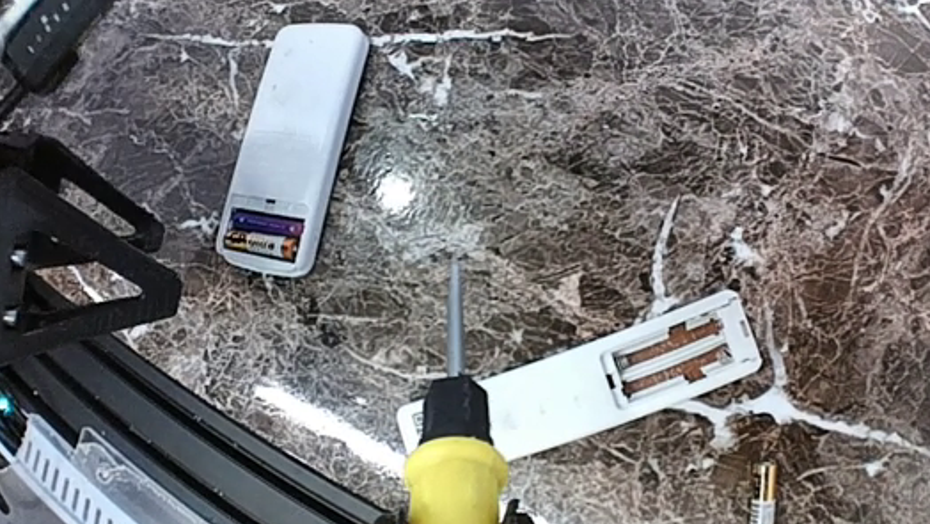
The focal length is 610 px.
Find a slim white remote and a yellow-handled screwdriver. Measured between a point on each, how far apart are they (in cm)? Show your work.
Slim white remote: at (281, 187), depth ≈ 28.7 cm
Yellow-handled screwdriver: at (455, 475), depth ≈ 9.4 cm
Offset across the image ≈ 10.4 cm
Depth offset = 28.7 - 9.4 = 19.3 cm
Total distance = √(offset across the image² + depth offset²) = √(10.4² + 19.3²) = 21.9 cm
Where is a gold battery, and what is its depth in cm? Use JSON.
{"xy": [762, 507], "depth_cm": 21.0}
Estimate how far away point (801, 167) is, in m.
0.244
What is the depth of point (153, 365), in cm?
30.9
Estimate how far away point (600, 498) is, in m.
0.236
